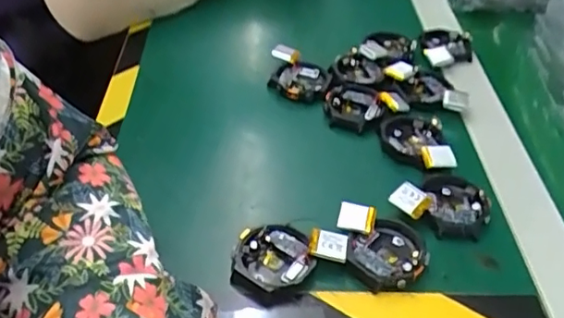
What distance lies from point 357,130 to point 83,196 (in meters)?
0.256

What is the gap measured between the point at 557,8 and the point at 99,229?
1.843 feet

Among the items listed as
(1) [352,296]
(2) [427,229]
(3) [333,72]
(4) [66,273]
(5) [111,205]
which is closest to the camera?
(4) [66,273]

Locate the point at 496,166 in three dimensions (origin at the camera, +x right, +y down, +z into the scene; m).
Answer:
(0.190, 0.007, 0.497)

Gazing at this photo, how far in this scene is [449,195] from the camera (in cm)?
41.2

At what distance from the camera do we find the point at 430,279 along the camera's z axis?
35.2 centimetres

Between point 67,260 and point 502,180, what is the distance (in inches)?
15.07

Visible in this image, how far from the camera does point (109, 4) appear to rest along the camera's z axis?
550 mm

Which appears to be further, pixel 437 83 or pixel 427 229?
pixel 437 83

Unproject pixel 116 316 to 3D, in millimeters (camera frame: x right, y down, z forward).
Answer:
(-63, 60, 214)

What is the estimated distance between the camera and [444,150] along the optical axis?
435 mm

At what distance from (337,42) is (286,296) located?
0.692 m

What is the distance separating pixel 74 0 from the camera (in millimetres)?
539

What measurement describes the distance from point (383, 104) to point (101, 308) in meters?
0.329

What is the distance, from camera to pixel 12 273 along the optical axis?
0.249 m

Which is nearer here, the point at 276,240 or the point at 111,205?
the point at 111,205

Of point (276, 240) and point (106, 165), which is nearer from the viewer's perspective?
point (106, 165)

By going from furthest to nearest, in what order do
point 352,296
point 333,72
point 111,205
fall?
point 333,72 → point 352,296 → point 111,205

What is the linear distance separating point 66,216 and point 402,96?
33.5 cm

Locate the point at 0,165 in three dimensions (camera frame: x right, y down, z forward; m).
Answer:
(-0.125, 0.003, 0.250)

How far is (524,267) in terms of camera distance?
1.192 feet

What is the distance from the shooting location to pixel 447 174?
41.6 cm

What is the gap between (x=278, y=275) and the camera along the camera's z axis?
34.4 cm
